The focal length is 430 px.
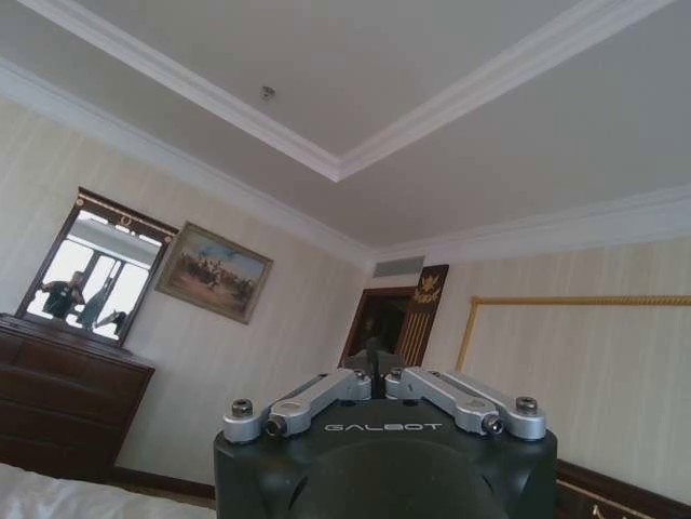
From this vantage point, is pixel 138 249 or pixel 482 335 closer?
pixel 482 335

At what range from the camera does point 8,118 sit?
289.3cm

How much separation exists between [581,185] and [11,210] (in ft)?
11.623

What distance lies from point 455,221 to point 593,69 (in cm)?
158.7

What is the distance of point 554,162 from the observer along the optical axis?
2.064m

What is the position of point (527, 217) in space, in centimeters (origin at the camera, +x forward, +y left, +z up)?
(263.6, -111.2, 29.2)

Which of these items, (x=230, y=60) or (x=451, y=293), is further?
(x=451, y=293)

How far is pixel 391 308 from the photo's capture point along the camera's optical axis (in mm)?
3690

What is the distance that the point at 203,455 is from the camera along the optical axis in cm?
333.4

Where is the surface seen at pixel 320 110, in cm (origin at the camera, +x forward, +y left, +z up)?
(246.9, 16.2, 89.3)

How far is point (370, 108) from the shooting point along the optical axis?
231.0cm

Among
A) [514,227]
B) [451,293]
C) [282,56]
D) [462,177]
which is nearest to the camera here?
[282,56]

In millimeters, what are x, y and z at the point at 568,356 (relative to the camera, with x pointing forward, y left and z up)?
(2087, -1085, -449)

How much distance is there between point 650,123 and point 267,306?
9.562 ft

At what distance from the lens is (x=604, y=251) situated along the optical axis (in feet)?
7.087

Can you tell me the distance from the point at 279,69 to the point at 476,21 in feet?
3.478

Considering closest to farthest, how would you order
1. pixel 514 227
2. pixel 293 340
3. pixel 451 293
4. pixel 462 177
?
pixel 462 177, pixel 514 227, pixel 451 293, pixel 293 340

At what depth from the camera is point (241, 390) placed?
3.503 meters

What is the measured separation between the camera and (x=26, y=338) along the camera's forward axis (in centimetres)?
248.2

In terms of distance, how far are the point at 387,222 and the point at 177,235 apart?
166.4 cm

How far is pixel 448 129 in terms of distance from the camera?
2.070m

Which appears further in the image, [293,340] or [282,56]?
[293,340]

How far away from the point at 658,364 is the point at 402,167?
1.594m
